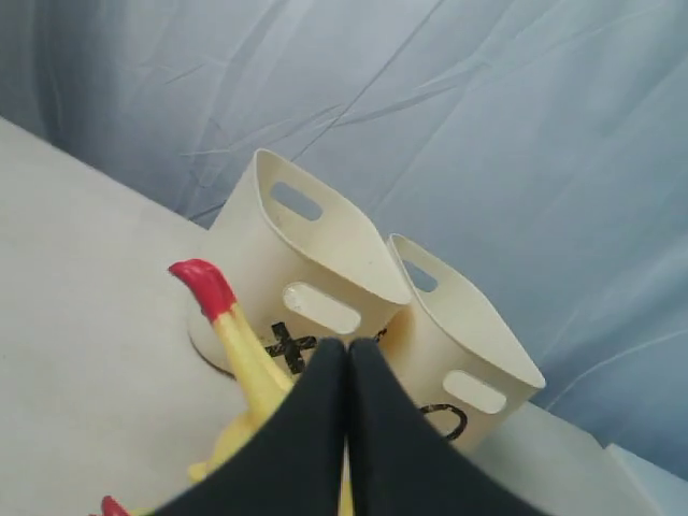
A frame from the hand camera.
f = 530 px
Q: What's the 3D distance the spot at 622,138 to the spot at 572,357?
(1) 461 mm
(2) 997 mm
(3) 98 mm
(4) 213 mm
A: (1)
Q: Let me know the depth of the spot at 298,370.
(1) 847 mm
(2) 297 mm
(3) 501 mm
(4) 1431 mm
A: (3)
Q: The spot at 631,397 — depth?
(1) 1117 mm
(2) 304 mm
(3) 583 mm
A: (1)
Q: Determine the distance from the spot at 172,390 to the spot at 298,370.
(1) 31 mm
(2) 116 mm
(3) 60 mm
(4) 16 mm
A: (2)
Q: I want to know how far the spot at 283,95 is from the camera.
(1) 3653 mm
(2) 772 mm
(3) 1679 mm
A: (2)
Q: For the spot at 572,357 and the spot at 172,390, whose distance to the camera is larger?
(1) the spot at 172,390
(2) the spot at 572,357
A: (2)
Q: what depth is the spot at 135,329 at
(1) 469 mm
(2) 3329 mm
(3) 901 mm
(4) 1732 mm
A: (1)
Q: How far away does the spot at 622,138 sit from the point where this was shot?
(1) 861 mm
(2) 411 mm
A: (1)
